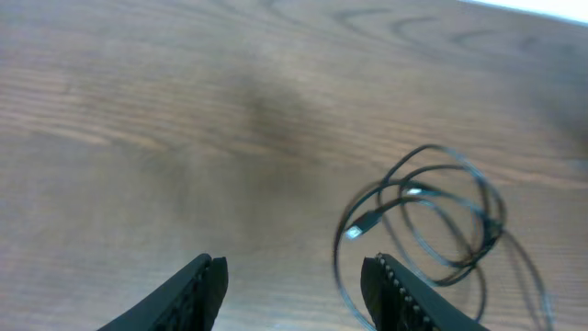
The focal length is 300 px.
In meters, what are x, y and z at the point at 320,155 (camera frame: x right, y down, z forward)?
(0.029, -0.012, 0.363)

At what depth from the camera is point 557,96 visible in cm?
47.7

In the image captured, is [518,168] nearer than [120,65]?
No

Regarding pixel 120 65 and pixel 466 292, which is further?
pixel 120 65

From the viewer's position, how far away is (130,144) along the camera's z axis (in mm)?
327

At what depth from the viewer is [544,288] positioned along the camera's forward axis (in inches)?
13.82

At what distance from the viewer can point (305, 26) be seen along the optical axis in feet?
1.431

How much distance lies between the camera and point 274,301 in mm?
295

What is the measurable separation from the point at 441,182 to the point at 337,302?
200mm

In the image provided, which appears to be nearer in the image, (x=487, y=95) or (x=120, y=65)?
(x=120, y=65)

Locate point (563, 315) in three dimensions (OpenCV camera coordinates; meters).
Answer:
(0.309, 0.173, 0.342)

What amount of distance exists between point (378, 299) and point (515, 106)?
0.494m

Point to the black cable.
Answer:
(415,192)

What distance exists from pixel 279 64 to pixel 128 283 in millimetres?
308

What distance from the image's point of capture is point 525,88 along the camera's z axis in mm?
471

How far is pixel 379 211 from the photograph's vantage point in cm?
34.9

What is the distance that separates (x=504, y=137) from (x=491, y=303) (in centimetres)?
23.1

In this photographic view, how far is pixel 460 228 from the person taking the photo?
36.0cm
